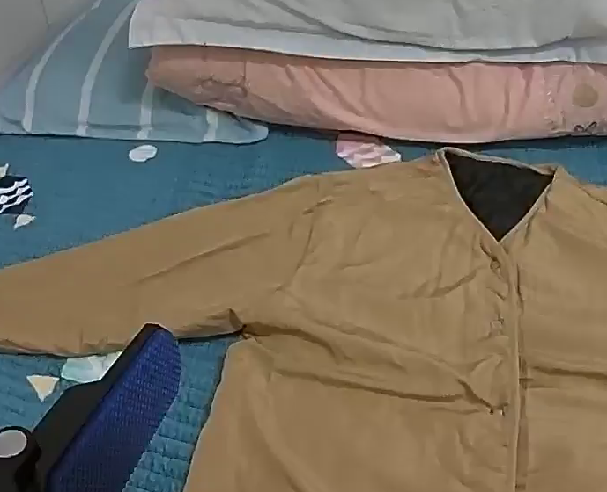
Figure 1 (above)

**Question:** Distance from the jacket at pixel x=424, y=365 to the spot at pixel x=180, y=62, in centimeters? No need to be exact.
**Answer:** 49

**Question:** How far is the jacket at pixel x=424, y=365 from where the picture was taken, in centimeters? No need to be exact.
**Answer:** 46

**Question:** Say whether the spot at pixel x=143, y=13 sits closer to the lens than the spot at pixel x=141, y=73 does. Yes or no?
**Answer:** yes

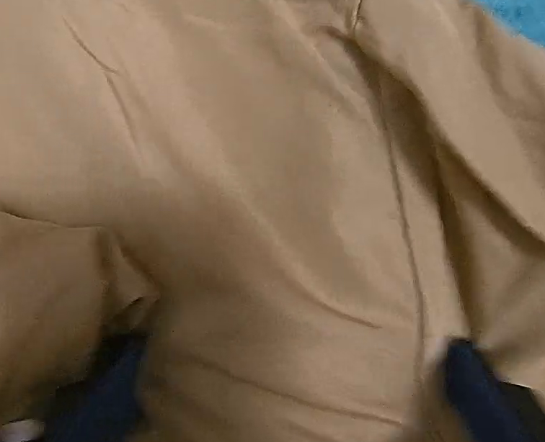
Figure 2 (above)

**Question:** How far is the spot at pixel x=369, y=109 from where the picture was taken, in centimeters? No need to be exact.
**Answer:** 11

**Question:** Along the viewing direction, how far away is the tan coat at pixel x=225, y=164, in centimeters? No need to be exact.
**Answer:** 12

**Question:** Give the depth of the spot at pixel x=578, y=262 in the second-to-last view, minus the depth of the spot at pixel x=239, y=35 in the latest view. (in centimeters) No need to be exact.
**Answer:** 39

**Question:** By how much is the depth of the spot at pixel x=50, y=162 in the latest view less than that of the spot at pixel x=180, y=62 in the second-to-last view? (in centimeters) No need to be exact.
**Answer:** 57

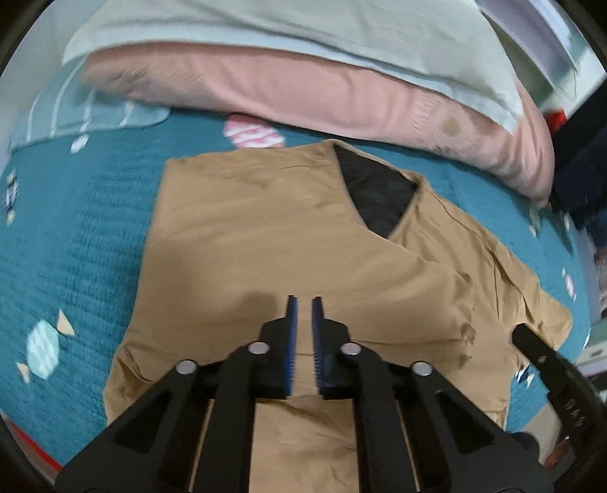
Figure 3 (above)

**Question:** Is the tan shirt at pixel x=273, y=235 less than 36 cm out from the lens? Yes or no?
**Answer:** yes

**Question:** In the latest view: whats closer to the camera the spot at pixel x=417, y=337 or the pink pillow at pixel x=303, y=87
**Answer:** spot at pixel x=417, y=337

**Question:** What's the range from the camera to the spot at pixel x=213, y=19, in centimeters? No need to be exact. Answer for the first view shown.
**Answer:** 65

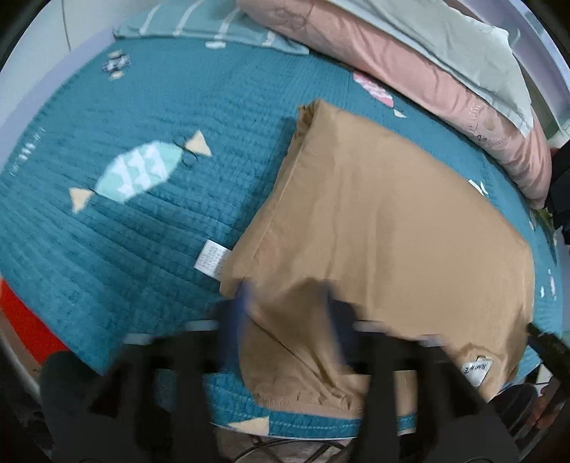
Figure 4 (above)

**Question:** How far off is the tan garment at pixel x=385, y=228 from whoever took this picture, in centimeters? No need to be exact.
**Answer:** 15

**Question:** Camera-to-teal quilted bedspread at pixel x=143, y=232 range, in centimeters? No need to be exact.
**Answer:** 16

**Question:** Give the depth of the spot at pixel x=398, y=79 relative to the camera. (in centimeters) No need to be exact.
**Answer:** 31

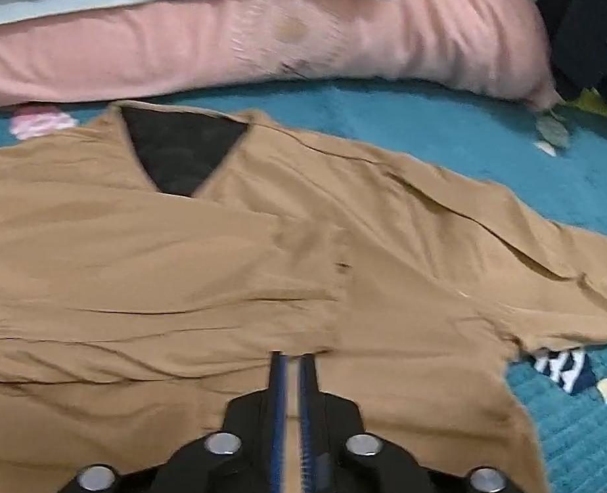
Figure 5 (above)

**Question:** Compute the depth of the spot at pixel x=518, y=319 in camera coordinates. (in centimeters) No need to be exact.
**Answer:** 28

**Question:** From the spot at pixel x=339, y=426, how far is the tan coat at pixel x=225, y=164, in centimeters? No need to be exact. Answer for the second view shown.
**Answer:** 7

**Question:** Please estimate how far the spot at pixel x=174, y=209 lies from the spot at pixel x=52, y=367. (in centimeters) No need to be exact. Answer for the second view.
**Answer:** 5

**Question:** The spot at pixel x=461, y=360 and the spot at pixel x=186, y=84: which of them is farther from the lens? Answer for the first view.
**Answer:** spot at pixel x=186, y=84

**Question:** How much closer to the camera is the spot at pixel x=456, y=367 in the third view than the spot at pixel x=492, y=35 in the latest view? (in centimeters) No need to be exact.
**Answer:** 24

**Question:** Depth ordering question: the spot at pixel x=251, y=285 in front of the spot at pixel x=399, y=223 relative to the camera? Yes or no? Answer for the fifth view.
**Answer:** yes

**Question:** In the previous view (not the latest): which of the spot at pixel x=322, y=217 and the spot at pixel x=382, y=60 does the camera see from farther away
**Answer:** spot at pixel x=382, y=60

